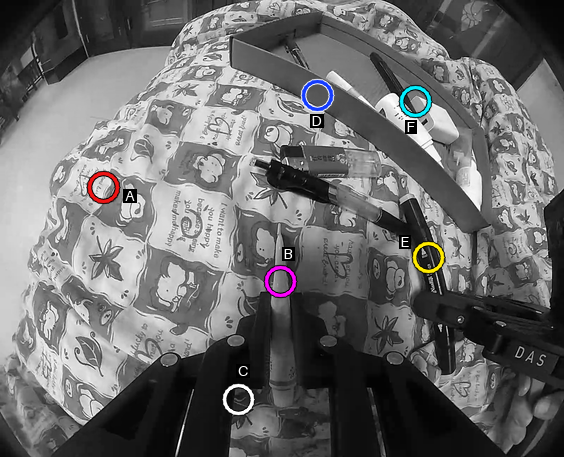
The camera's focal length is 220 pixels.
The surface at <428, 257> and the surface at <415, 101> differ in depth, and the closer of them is the surface at <428, 257>.
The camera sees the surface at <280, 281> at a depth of 11.0 centimetres.
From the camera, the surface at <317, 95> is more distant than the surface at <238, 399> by 5.7 centimetres.
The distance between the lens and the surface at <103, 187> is 10.6 centimetres.
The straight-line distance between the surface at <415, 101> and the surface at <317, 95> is 12.7 centimetres.
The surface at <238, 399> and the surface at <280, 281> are 6.9 centimetres apart.
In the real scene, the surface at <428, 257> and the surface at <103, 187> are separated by 23.0 centimetres, point to point.
